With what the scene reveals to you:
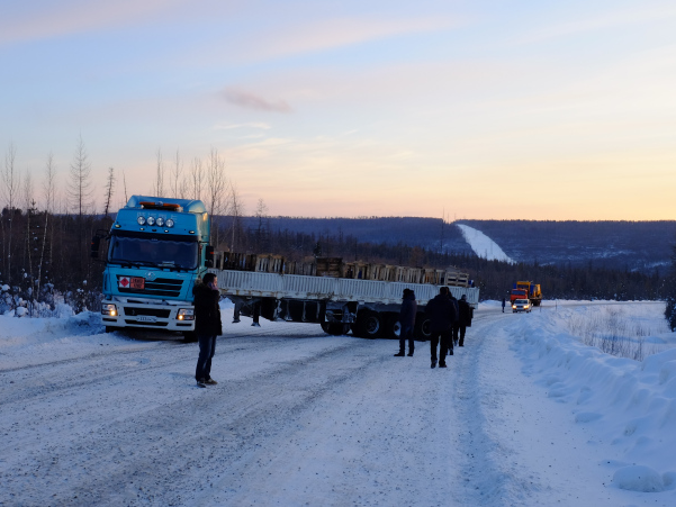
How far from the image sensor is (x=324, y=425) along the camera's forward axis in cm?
853

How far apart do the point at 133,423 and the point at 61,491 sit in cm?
272

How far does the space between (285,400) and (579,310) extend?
74767 millimetres

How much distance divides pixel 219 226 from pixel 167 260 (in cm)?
3139

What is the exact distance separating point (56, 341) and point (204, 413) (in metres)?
9.38

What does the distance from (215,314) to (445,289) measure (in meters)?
6.62

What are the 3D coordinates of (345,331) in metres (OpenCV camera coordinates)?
(0.31, 3.16, 26.92)

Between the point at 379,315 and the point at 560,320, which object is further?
the point at 560,320

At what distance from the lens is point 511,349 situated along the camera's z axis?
23.3 m

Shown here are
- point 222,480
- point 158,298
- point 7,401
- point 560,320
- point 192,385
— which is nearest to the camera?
point 222,480

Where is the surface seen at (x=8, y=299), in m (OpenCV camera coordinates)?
(-14.28, 2.00, 27.86)

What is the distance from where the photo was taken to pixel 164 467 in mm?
6137

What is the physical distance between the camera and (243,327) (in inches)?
1069

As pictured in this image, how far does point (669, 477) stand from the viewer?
6306mm

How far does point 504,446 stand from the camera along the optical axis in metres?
7.71

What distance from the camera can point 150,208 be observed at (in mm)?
19375

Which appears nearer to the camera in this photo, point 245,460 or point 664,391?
point 245,460

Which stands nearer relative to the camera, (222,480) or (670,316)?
(222,480)

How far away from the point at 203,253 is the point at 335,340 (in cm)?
665

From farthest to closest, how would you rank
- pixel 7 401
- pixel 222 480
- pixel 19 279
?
pixel 19 279
pixel 7 401
pixel 222 480

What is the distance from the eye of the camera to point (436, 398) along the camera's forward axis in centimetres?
1127

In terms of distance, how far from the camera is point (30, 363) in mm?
12759

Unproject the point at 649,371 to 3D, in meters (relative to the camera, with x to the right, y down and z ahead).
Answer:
(5.03, 1.91, 10.97)
